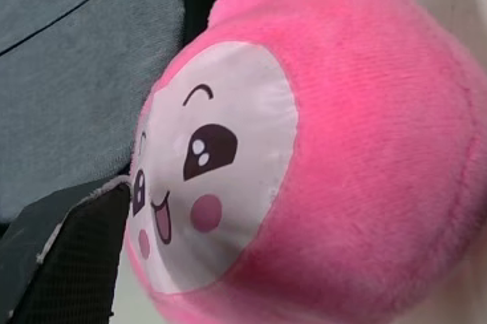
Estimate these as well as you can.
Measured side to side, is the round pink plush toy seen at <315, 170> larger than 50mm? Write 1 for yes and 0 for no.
1
